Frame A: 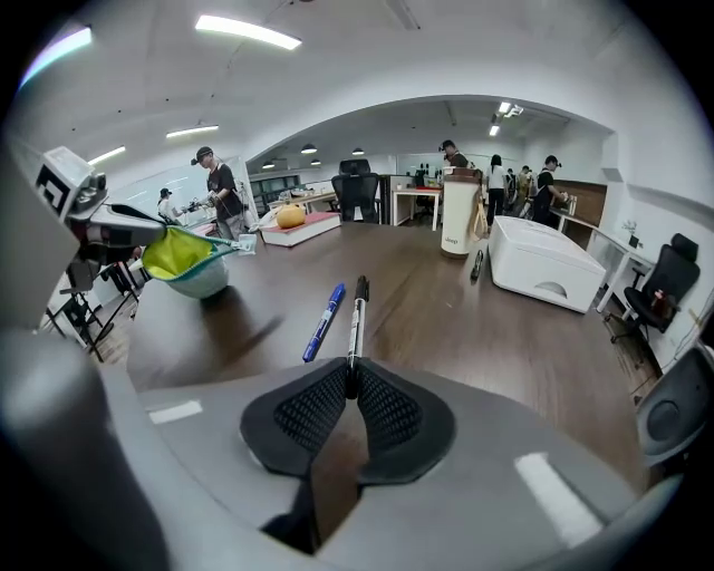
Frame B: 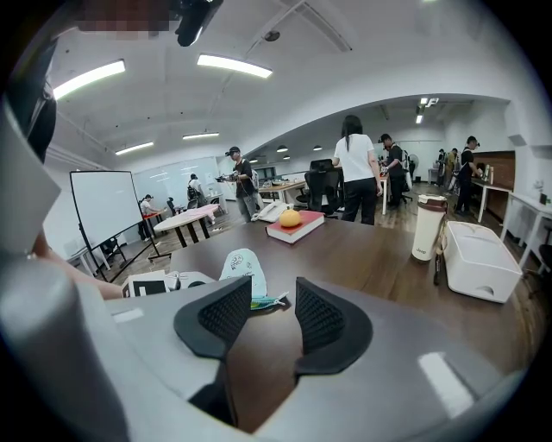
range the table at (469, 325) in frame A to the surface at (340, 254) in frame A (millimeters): 309
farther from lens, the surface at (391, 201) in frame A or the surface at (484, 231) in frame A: surface at (391, 201) in frame A
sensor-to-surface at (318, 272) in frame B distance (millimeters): 344
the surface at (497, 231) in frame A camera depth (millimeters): 298
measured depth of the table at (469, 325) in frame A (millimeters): 190
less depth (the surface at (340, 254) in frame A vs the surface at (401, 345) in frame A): surface at (401, 345) in frame A
